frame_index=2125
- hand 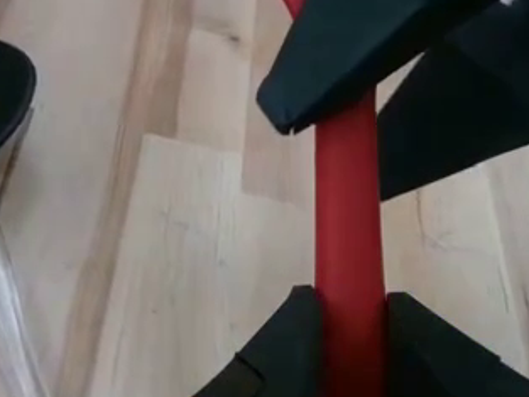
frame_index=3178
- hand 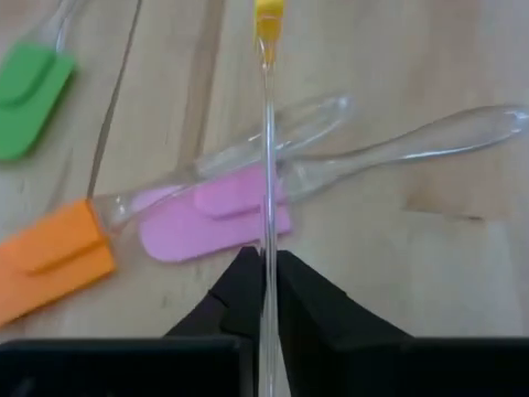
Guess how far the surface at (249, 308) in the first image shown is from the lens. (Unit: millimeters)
The surface at (249, 308) in the first image shown sits about 208 mm away.
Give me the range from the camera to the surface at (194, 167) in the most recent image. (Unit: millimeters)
The camera is 154 mm from the surface at (194, 167) in the most recent image.
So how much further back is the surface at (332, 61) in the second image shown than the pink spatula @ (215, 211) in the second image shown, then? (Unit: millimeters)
Close to 38 mm.
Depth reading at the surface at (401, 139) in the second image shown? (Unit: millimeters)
About 170 mm from the camera.
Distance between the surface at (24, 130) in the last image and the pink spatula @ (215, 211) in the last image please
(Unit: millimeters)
Straight line: 91 mm.
